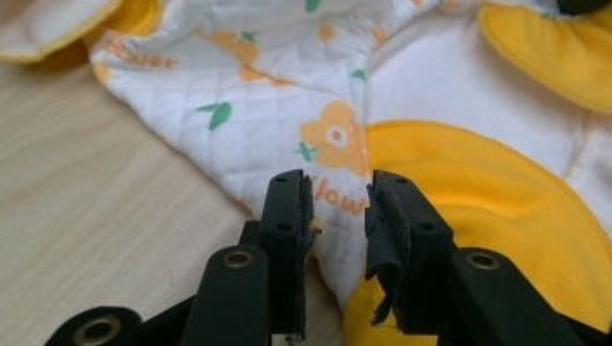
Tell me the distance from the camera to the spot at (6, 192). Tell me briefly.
Looks like 0.127 meters.
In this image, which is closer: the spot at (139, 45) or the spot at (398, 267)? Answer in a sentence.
It looks like the spot at (398, 267) is nearer.
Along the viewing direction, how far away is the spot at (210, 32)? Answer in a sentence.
The spot at (210, 32) sits about 0.141 meters away.
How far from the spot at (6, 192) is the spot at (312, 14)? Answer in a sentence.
They're about 0.125 meters apart.
